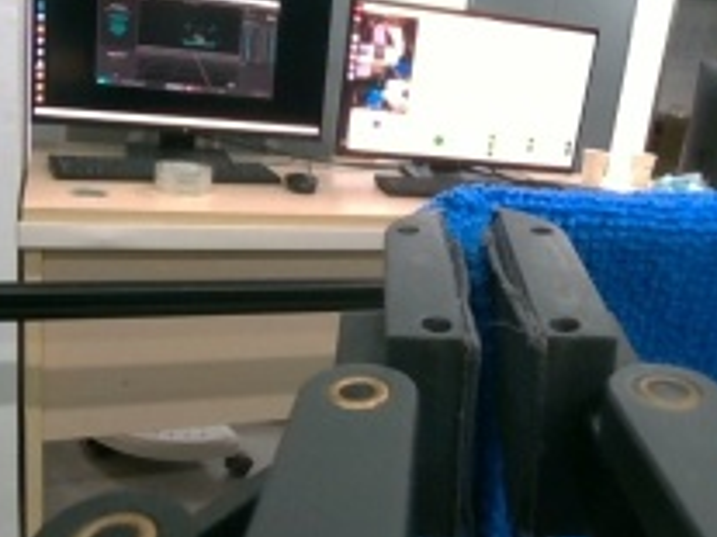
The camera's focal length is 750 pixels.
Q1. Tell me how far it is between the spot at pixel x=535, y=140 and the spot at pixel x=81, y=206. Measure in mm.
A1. Roughly 1085 millimeters.

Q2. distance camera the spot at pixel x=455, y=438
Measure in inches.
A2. Roughly 3.1 inches.

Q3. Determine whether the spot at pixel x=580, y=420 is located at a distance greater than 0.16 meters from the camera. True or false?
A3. False.

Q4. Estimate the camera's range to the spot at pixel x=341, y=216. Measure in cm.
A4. Roughly 136.5 centimeters.

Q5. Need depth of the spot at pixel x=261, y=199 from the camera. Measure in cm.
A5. Roughly 138.8 centimeters.

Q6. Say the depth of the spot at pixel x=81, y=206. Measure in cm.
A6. Roughly 121.4 centimeters.

